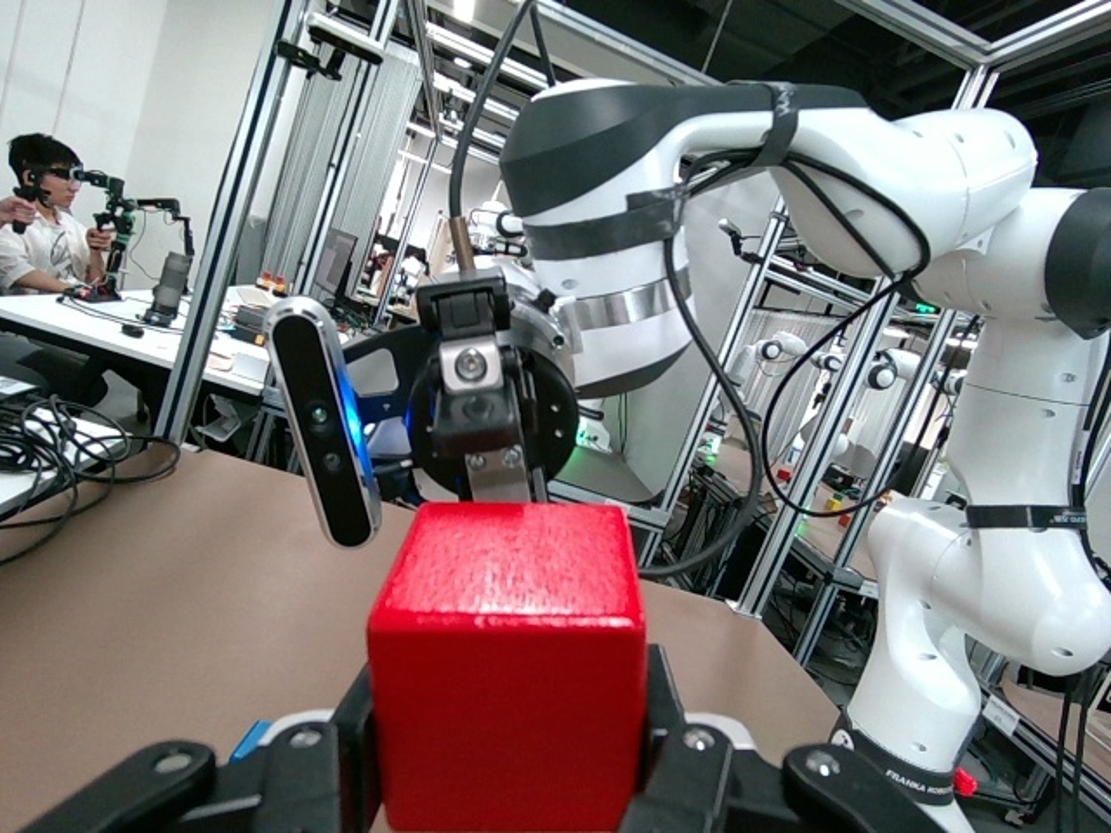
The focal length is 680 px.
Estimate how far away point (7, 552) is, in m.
0.76
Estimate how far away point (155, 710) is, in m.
0.62
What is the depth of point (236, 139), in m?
1.15
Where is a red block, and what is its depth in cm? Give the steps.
Position in the image: (507, 623)
Opposite edges: (370, 667), (644, 667)
Size in pixels = 644 - 370 = 274 px
True size ≈ 5.1 cm
Depth = focal length × true size / size in pixels = 680 × 5.1 / 274 = 12.7 cm
